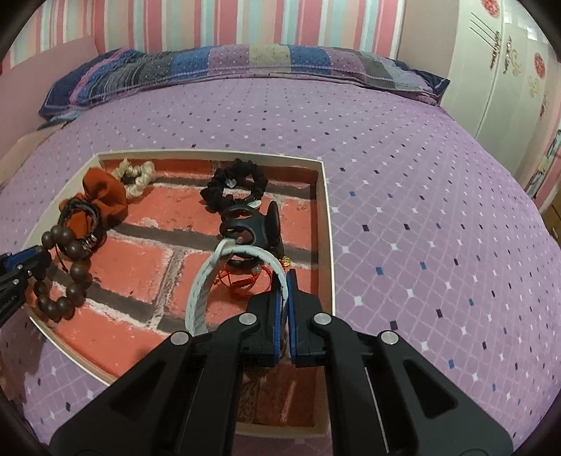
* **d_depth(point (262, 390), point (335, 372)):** 2 inches
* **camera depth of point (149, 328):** 5 inches
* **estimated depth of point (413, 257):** 7 inches
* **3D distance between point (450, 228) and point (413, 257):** 4 inches
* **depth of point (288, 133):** 13 inches
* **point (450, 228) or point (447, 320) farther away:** Point (450, 228)
